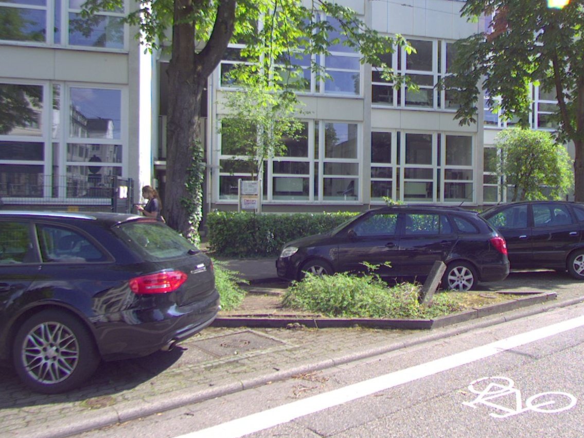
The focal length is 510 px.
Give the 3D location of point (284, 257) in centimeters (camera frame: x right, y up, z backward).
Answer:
(-12, -65, -913)

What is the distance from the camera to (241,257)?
42.0 feet

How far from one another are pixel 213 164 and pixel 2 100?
6.91 meters

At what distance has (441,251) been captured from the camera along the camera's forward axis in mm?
8452

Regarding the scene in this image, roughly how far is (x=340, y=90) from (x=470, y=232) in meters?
11.1

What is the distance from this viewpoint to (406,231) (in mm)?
8614

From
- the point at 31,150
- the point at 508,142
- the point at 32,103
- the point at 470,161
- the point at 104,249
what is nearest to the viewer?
the point at 104,249

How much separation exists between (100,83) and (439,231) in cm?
934

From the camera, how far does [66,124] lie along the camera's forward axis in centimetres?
1521

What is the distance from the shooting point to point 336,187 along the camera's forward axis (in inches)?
843

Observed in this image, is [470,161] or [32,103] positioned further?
[470,161]

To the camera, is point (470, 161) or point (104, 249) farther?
point (470, 161)

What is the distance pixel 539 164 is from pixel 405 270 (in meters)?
17.1

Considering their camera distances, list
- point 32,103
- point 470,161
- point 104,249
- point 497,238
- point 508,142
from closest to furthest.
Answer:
point 104,249 → point 497,238 → point 32,103 → point 470,161 → point 508,142

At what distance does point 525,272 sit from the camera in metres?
11.1

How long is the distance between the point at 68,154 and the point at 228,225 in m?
4.32

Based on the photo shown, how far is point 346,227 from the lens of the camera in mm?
8897

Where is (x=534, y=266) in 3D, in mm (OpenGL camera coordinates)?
(5082, -972, -10400)

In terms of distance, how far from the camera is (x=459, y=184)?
22.3 m

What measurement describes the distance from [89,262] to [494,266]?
21.2 feet

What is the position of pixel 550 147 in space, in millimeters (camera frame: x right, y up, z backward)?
(11247, 2971, -21278)

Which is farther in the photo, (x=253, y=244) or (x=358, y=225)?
(x=253, y=244)

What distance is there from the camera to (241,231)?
12.9 meters
